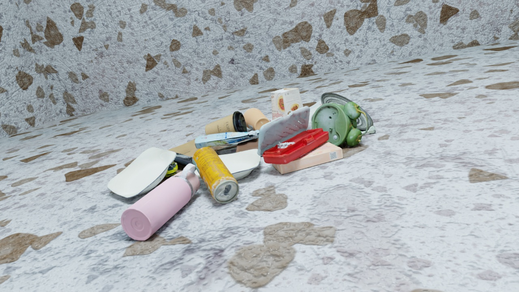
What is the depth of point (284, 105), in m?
1.271
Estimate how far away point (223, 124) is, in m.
1.236
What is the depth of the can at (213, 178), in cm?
79.5
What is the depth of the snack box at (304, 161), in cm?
90.3
